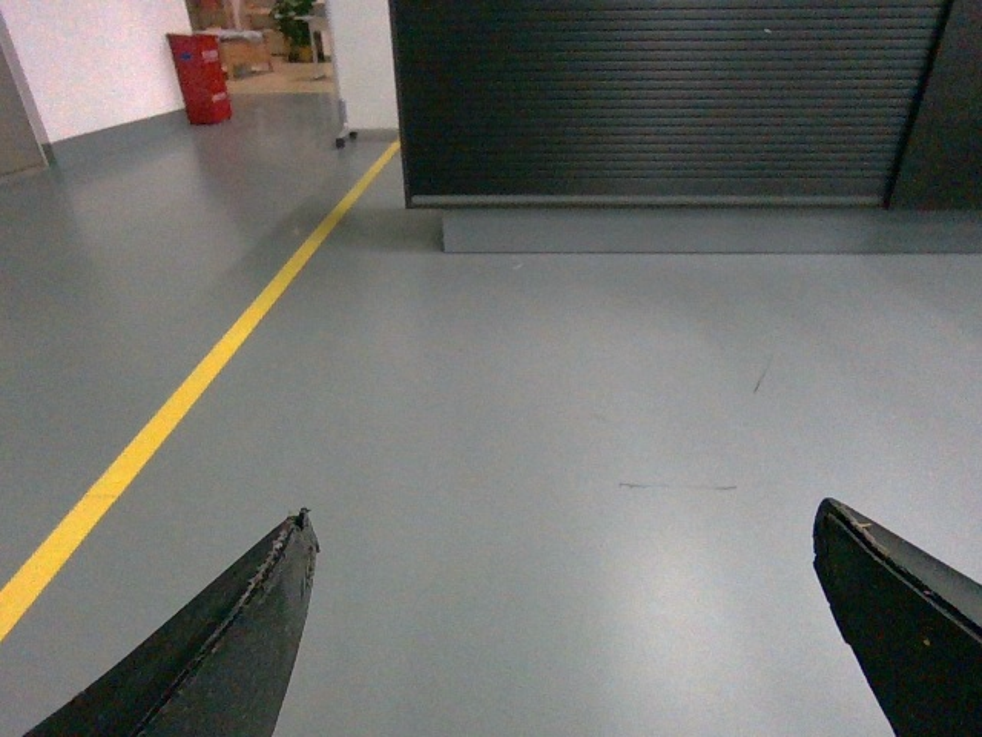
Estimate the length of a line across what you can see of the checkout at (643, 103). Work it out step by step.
Real size: about 132.8 cm
Edge pixels: (398, 103), (913, 103)
Size in pixels = 913 - 398 = 515 px
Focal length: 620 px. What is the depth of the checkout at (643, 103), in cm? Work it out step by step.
Distance = focal length * real size / size in pixels = 620 * 132.8 / 515 = 159.9 cm
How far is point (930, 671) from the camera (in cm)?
7.4
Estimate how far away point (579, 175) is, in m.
1.666
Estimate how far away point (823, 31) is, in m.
1.500
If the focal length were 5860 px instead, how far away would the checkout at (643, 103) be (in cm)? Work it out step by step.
Distance = focal length * real size / size in pixels = 5860 * 132.8 / 515 = 1511.1 cm
